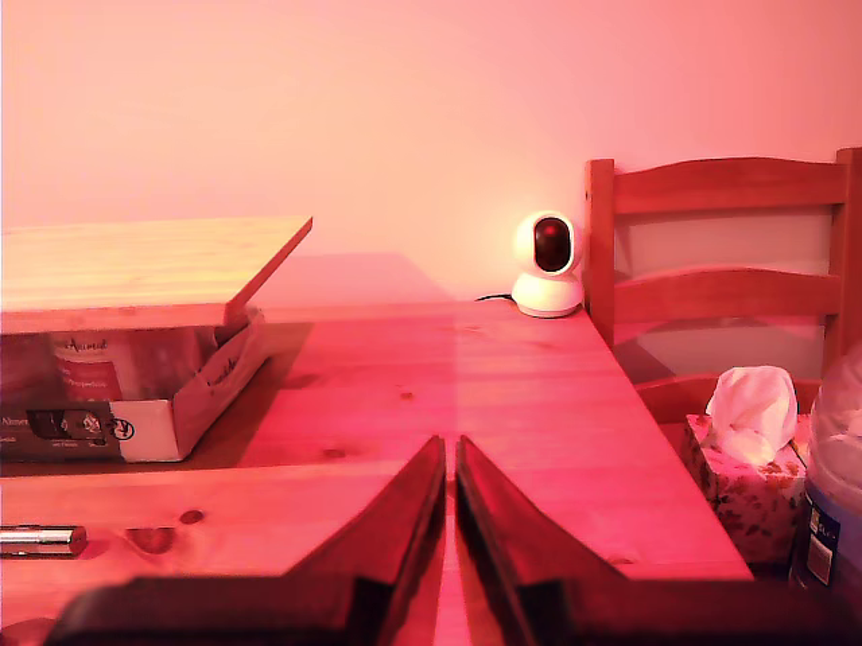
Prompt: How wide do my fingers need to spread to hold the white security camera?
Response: I'd estimate 71 mm.

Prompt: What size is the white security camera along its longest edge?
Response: Roughly 132 mm.

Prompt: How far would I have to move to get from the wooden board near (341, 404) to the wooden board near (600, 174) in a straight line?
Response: 444 mm or so.

